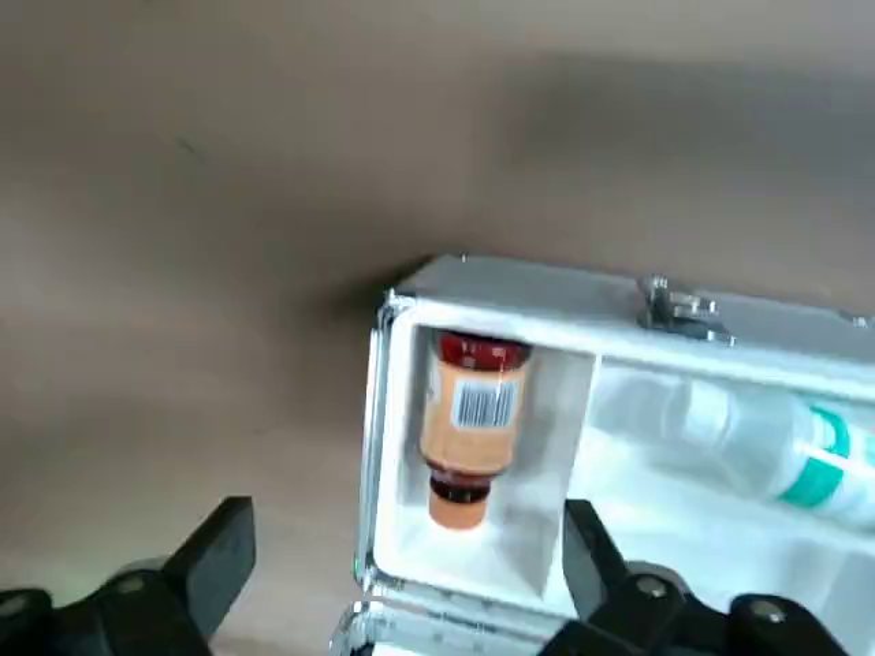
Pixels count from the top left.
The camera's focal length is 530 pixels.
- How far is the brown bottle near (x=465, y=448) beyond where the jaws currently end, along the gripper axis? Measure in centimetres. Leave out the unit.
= 7.6
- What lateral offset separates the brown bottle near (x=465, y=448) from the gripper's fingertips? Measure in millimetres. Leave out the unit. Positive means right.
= 18
